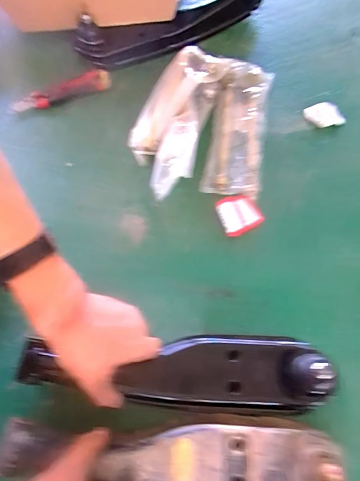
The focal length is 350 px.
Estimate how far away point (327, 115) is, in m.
0.584
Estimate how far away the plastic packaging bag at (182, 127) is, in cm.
55.2
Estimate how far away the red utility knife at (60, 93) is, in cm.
59.5
